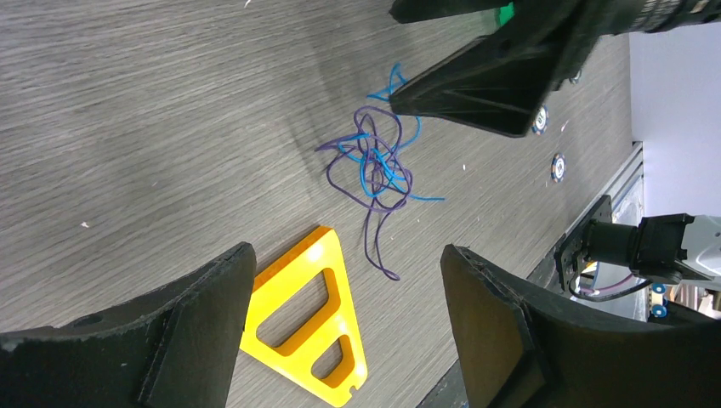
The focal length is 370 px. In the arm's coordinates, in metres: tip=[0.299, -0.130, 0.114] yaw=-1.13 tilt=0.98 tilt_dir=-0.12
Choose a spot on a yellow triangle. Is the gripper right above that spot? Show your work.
Yellow triangle: pixel (314, 257)
Spot straight below the gripper: (251, 222)
Gap right in the picture ≈ 0.037 m
Gap up in the picture ≈ -0.024 m
Picture right, in the arm's axes = (cos(yaw), sin(yaw)) = (cos(-1.13), sin(-1.13)) = (0.427, -0.904)
Picture up, in the arm's axes = (-sin(yaw), cos(yaw)) = (0.904, 0.427)
Move = gap right × picture right + gap up × picture up = 0.037 × (0.427, -0.904) + (-0.024) × (0.904, 0.427) = (-0.006, -0.044) m
New position = tip + move = (0.299, -0.130) + (-0.006, -0.044) = (0.293, -0.174) m
Distance to move = √((-0.006)² + (-0.044)²) = 0.044 m
Lined up (within 0.02 m)? 0.044 ≥ 0.02, so no
